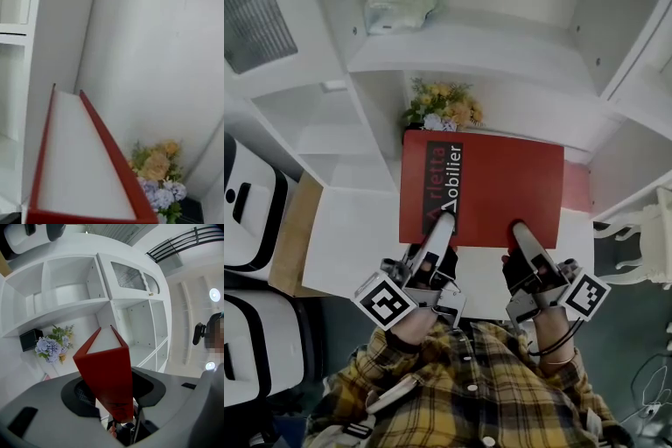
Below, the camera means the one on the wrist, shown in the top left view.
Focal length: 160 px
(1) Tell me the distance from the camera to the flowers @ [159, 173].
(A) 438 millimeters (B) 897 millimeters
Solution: (A) 438 millimeters
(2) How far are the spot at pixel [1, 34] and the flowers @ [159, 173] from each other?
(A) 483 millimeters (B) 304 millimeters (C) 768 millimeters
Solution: (A) 483 millimeters
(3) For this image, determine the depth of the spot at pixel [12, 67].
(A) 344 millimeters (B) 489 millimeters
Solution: (B) 489 millimeters
